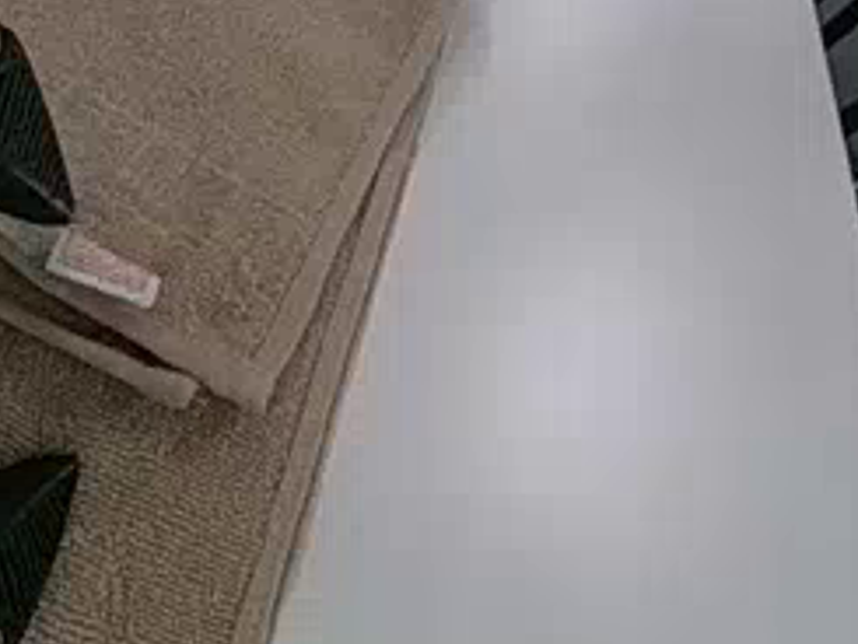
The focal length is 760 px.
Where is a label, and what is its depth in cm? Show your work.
Pixel: (82, 260)
Edge pixels: (53, 247), (158, 288)
Size in the image = √((158 − 53)² + (288 − 247)²) = 113 px
Physical size ≈ 2.6 cm
Distance from the camera = focal length × physical size ÷ size in the image = 760 × 2.6 ÷ 113 = 17.5 cm
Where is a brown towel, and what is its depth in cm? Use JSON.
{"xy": [229, 36], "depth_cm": 26.0}
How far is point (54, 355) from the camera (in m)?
0.195
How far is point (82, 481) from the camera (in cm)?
18.9
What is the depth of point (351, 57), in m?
0.276
